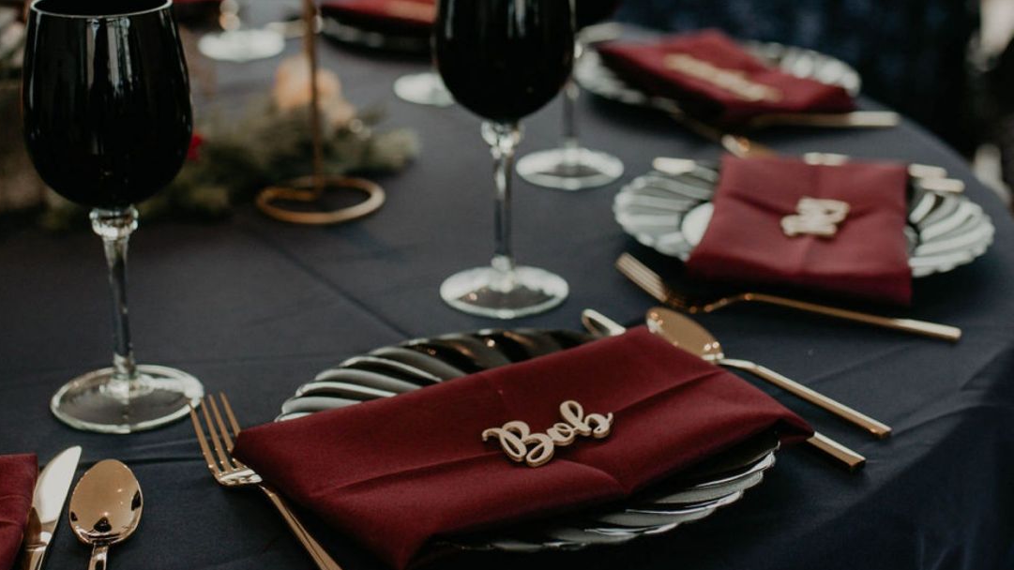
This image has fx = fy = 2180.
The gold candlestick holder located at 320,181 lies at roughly 139.9 cm from the camera.
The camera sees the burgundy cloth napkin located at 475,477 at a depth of 98.5 cm.
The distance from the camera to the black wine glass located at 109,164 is 103.0 cm.
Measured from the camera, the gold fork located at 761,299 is 121.1 cm away.
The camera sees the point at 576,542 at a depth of 94.6 cm.
